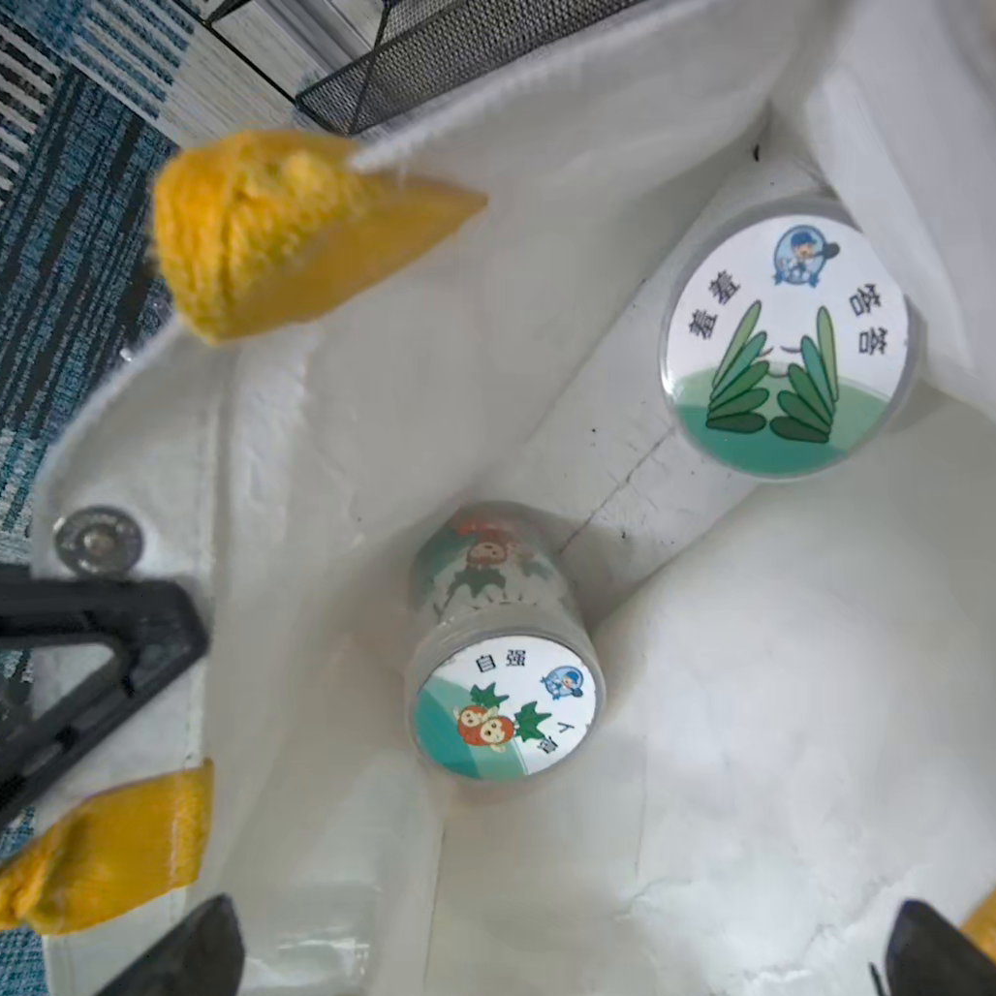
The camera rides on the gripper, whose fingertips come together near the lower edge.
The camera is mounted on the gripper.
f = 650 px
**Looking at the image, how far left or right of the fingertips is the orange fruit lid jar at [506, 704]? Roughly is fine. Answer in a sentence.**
Lining my fingers up with the orange fruit lid jar at [506, 704] takes a sideways move of 1 inch to the left.

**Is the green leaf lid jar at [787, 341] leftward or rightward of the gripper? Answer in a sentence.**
Relative to the gripper, the green leaf lid jar at [787, 341] is on the right.

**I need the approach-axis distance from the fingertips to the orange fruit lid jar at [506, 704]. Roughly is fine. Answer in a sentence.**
The axial distance from the jaws to the orange fruit lid jar at [506, 704] is 6 inches.

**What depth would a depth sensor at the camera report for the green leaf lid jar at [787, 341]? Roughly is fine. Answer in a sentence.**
In this image, the depth of the green leaf lid jar at [787, 341] is roughly 8 inches.

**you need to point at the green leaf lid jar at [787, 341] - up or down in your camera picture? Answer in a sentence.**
In my own camera frame, to point at the green leaf lid jar at [787, 341] I have to go up.

